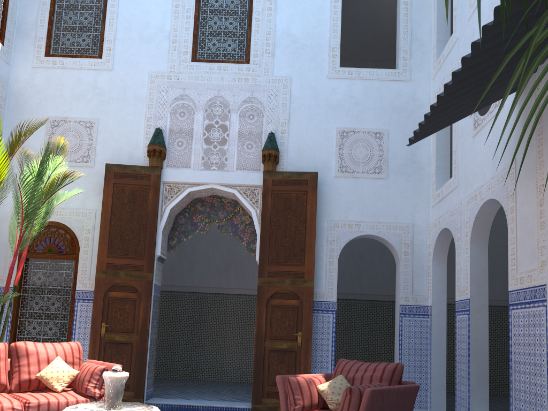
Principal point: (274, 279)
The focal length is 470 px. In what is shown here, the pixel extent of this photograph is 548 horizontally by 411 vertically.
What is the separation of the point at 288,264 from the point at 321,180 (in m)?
0.98

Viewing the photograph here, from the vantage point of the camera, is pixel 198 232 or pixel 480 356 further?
pixel 198 232

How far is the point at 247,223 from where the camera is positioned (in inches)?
206

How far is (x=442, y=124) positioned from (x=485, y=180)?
0.78 meters

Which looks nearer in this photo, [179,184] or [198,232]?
[179,184]

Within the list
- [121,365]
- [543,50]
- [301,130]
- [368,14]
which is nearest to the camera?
[543,50]

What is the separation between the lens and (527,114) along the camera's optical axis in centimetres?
302

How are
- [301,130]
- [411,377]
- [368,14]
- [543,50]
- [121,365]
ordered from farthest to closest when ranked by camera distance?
[368,14] → [301,130] → [411,377] → [121,365] → [543,50]

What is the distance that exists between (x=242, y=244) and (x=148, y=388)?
3.04m

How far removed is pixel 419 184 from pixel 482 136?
50.4 inches

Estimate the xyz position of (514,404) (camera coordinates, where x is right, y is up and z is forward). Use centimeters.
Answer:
(154, -80, 300)

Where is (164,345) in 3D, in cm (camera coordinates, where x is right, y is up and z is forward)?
(-165, -100, 709)

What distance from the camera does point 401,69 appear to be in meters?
5.12

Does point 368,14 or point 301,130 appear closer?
point 301,130

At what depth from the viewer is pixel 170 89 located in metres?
5.13

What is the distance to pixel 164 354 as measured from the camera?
7.07m

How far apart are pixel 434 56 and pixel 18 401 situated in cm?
507

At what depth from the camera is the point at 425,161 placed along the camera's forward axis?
5001mm

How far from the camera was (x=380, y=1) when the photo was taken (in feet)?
20.4

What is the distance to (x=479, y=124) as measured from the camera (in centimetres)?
376

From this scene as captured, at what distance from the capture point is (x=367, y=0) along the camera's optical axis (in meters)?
6.21

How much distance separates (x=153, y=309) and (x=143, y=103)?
2252mm

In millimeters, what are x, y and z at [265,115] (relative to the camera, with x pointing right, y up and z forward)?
(-90, 1778, 5076)
